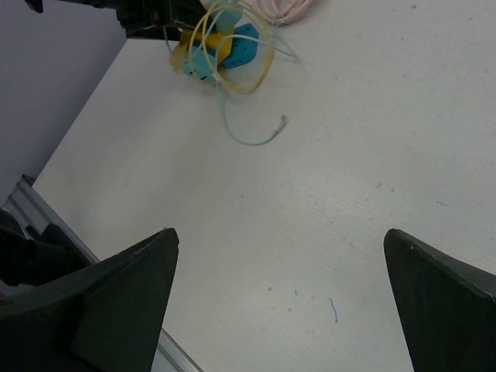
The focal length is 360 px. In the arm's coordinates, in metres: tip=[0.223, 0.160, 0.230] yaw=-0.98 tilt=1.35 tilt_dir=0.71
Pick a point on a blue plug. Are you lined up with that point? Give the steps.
Blue plug: pixel (243, 52)
Spot straight below the gripper: (396, 306)
Error right in the picture ≈ -0.170 m
Error up in the picture ≈ 0.368 m
Picture right, in the arm's axes = (cos(yaw), sin(yaw)) = (cos(-0.98), sin(-0.98)) = (0.557, -0.830)
Picture up, in the arm's axes = (-sin(yaw), cos(yaw)) = (0.830, 0.557)
Move = error right × picture right + error up × picture up = -0.170 × (0.557, -0.830) + 0.368 × (0.830, 0.557) = (0.211, 0.346) m
New position = tip + move = (0.223, 0.160) + (0.211, 0.346) = (0.434, 0.506) m
Length of the move = √(0.211² + 0.346²) = 0.405 m
Lined up (within 0.02 m)? 0.405 ≥ 0.02, so no
